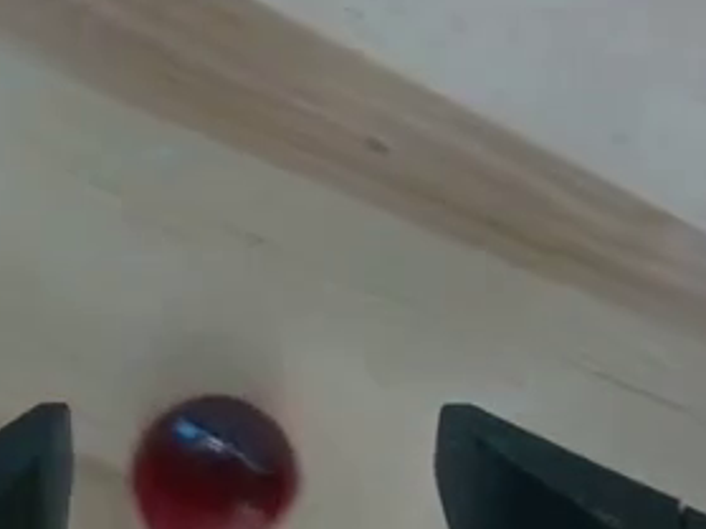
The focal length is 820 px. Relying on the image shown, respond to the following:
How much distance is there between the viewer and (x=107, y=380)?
0.122 meters

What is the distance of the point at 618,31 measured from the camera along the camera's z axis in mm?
123

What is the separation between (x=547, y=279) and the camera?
0.427ft

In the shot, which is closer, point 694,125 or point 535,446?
point 535,446

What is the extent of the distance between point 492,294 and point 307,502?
0.044 m

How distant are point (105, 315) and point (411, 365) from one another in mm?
47

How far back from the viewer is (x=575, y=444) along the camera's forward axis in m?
0.138

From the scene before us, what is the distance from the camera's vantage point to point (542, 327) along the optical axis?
0.433 ft

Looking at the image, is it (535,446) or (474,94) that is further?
(474,94)

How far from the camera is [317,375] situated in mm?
128

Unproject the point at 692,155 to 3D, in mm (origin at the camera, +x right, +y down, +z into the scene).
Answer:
(47, -15, 129)

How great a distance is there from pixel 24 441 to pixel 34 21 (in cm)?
5.8

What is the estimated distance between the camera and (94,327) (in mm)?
120

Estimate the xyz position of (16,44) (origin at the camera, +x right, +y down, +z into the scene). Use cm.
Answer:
(-4.6, -3.0, 10.8)

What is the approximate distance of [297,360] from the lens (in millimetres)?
127

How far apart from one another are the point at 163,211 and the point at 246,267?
15 millimetres
